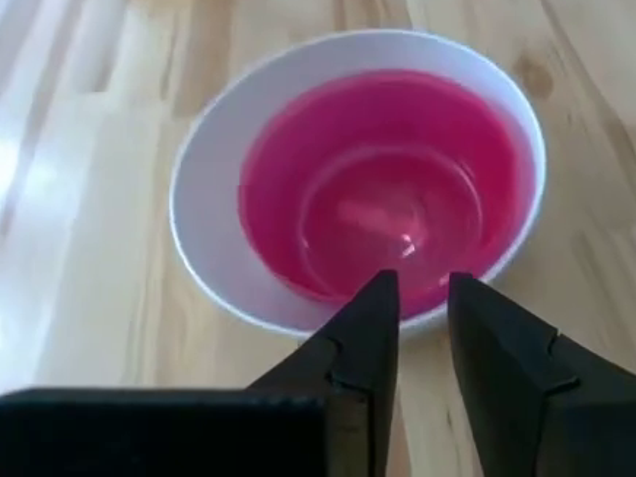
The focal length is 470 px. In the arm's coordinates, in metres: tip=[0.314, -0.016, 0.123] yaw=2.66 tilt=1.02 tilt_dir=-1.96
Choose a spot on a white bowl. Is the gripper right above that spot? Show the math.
White bowl: pixel (235, 279)
Where the gripper would land: (447, 426)
Error right in the image: about -0.077 m
Error up in the image: about 0.043 m
Image right, in the arm's axes = (cos(yaw), sin(yaw)) = (cos(2.66), sin(2.66)) = (-0.886, 0.463)
Image up, in the arm's axes = (-sin(yaw), cos(yaw)) = (-0.463, -0.886)
Move = error right * image right + error up * image up = -0.077 * (-0.886, 0.463) + 0.043 * (-0.463, -0.886) = (0.048, -0.074) m
New position = tip + move = (0.314, -0.016) + (0.048, -0.074) = (0.362, -0.090) m
Distance to move = sqrt(0.048^2 + (-0.074)^2) = 0.088 m
Lined up (within 0.02 m)? 0.088 >= 0.02, so no
